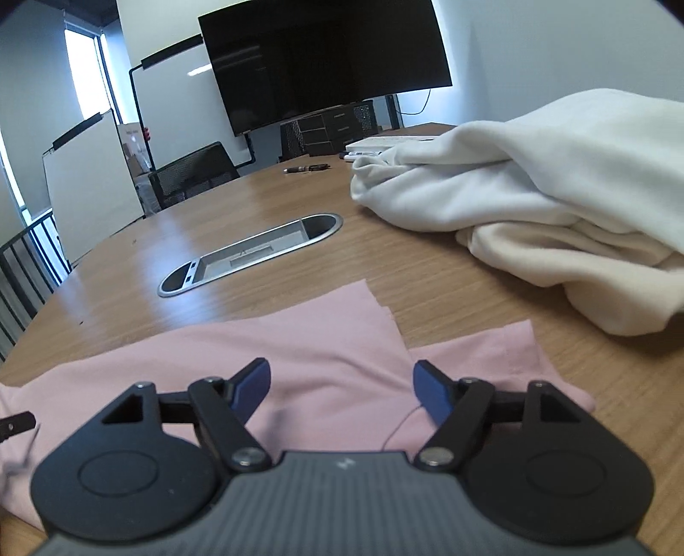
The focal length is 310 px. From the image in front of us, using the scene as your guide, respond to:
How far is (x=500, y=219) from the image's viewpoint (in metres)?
0.228

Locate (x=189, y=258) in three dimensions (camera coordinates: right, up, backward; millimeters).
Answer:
(-254, 54, -486)

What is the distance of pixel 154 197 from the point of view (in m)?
1.790

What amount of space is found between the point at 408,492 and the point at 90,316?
0.578 meters

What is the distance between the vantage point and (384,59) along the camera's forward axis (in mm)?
1651

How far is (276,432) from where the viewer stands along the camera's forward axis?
0.552 feet

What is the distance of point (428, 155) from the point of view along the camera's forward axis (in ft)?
0.970

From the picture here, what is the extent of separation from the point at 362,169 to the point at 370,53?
6.119 ft

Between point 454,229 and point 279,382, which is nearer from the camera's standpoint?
point 279,382

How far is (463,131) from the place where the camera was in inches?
9.68

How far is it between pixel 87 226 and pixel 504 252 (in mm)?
2437

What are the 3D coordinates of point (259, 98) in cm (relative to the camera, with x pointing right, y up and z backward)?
(-50.7, 118.4, -165.8)

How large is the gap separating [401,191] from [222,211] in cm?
48.6

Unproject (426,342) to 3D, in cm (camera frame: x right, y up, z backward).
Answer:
(5.9, -3.6, -21.3)

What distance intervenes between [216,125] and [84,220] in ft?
3.797

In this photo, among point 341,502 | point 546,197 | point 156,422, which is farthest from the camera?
point 546,197

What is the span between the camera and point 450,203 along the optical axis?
10.89 inches

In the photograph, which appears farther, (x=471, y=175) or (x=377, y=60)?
(x=377, y=60)

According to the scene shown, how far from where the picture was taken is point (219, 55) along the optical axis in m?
1.463

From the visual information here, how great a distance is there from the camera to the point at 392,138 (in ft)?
2.411

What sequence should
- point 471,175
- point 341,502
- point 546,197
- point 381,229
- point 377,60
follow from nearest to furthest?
point 341,502
point 546,197
point 471,175
point 381,229
point 377,60

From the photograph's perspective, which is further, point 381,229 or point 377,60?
point 377,60

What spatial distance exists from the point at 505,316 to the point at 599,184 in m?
0.120
